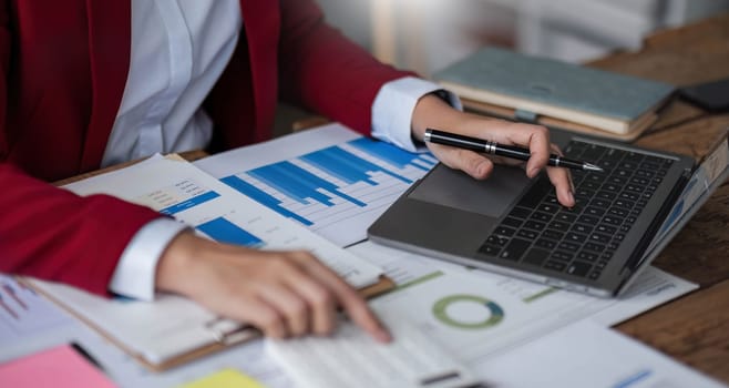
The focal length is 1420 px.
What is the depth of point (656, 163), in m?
1.132
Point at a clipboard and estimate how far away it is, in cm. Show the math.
Pixel: (214, 325)
Endpoints: (21, 282), (393, 288)
Span in the image = √((393 - 21)² + (288 - 282)²) = 372 px
True span ≈ 24.1 cm
Distance from the camera = focal length × true span / span in the image = 1420 × 24.1 / 372 = 92.0 cm
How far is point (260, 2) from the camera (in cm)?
124.6
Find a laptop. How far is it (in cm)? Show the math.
Pixel: (538, 218)
Endpoints: (368, 232), (671, 205)
Span in the image = √((671 - 368)² + (232 - 205)²) = 304 px
True span ≈ 22.2 cm
Distance from the camera = focal length × true span / span in the image = 1420 × 22.2 / 304 = 103.7 cm
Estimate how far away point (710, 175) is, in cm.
106.1
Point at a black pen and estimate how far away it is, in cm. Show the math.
Pixel: (500, 149)
Endpoints: (427, 135), (602, 169)
Span in the image = √((602 - 427)² + (169 - 135)²) = 178 px
True span ≈ 13.9 cm
Distance from the camera = focal length × true span / span in the image = 1420 × 13.9 / 178 = 110.9 cm
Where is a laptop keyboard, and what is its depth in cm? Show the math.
Pixel: (583, 221)
Endpoints: (503, 258), (669, 159)
Span in the image = √((669 - 503)² + (258 - 159)²) = 193 px
True span ≈ 14.2 cm
Distance from the camera = focal length × true span / span in the image = 1420 × 14.2 / 193 = 104.5 cm
